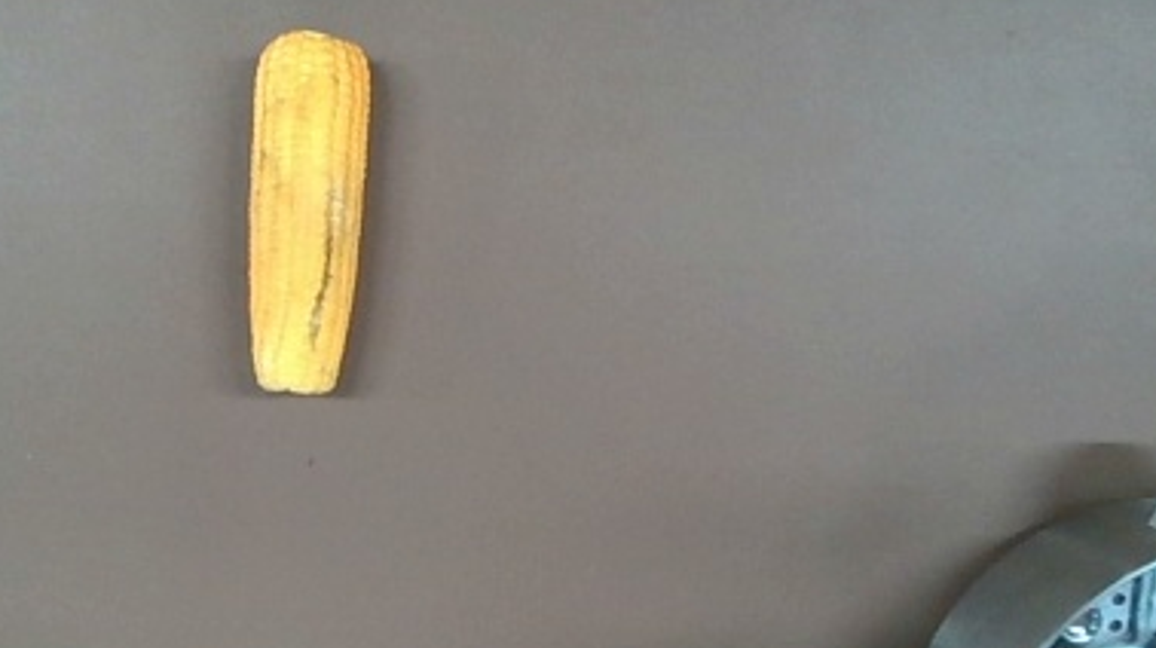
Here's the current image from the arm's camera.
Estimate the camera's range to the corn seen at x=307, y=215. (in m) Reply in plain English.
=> The estimated depth of the corn seen at x=307, y=215 from the camera is 0.504 m.
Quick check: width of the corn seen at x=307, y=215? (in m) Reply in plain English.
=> The true width of the corn seen at x=307, y=215 is 0.050 m.
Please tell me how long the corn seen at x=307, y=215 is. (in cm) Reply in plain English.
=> A ruler laid along the corn seen at x=307, y=215 would read about 15.4 cm.
